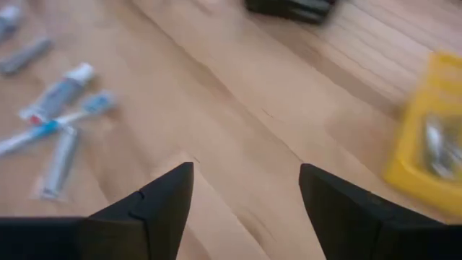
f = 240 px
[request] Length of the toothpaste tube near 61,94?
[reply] 100 millimeters
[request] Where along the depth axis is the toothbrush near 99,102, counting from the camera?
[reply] 288 millimeters
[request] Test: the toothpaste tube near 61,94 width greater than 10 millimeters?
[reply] Yep
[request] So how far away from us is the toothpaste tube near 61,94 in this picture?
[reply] 297 millimeters
